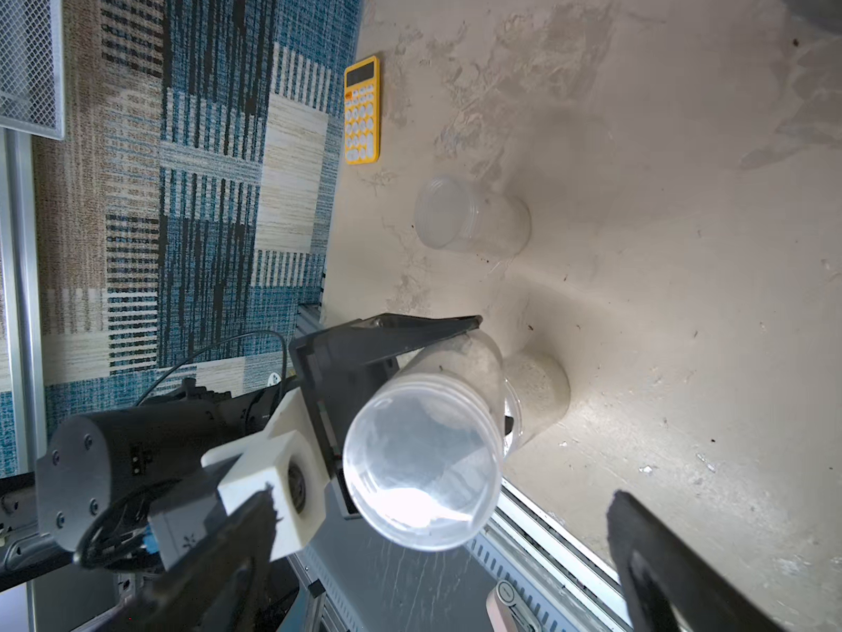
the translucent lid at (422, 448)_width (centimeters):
5
